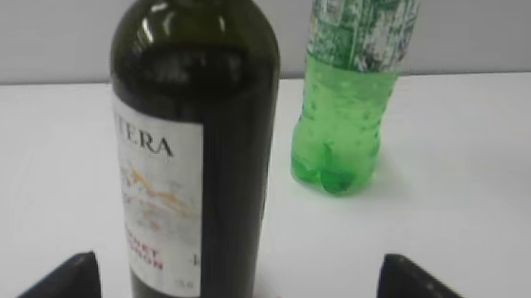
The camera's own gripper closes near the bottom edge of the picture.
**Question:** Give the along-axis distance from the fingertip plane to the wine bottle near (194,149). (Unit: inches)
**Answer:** The wine bottle near (194,149): 1.6 inches.

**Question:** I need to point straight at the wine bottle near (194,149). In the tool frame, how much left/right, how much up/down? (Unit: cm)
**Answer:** It's 1.4 centimetres to the left and 2.4 centimetres up in the gripper's frame.

